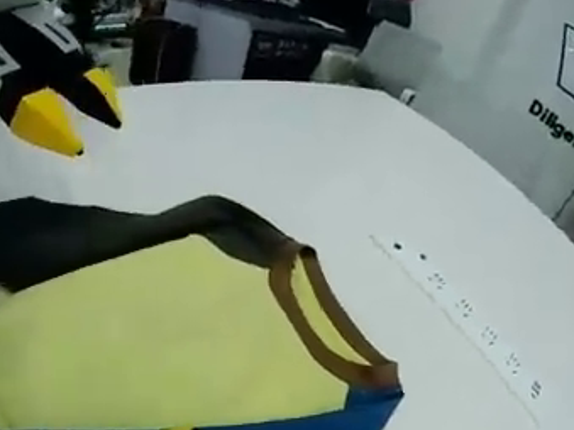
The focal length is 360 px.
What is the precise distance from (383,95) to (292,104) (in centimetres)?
43.7

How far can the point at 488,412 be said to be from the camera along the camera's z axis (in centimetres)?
24.4

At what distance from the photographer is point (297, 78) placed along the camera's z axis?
2.364 metres

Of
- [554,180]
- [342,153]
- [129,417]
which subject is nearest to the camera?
[129,417]

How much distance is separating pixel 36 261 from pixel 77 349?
0.098 meters

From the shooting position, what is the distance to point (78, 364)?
0.496 ft

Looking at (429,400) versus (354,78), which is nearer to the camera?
(429,400)

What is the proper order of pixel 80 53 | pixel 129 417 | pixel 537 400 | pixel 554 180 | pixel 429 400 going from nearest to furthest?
1. pixel 129 417
2. pixel 80 53
3. pixel 429 400
4. pixel 537 400
5. pixel 554 180

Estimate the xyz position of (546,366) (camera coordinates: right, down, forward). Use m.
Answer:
(0.312, 0.160, 0.311)

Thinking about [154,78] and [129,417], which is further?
[154,78]

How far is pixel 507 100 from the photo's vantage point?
2.073m

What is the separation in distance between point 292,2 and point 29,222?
3.703 m

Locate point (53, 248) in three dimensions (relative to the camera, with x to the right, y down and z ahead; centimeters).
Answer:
(-17.8, 1.9, 23.0)

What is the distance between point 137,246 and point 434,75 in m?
2.466

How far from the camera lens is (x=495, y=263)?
1.444 feet

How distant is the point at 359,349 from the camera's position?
0.849 feet

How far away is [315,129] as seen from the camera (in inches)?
23.13

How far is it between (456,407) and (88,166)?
1.424 feet

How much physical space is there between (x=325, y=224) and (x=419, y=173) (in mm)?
286

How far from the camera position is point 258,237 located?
1.044ft

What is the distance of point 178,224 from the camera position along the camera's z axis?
0.934 ft

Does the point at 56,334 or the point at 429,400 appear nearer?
the point at 56,334

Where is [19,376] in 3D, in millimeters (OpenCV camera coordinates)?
(-136, 76, 129)
